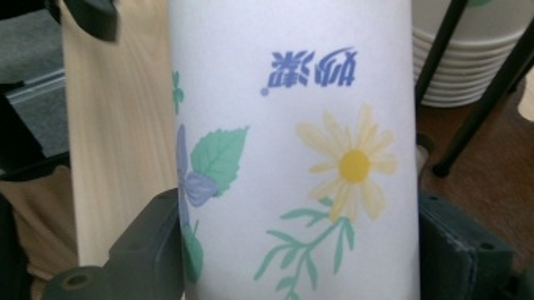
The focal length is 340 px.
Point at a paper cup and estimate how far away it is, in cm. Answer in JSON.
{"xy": [294, 97], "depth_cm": 5.2}
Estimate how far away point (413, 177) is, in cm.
6.1
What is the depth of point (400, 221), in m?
0.058
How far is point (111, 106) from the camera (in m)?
0.241
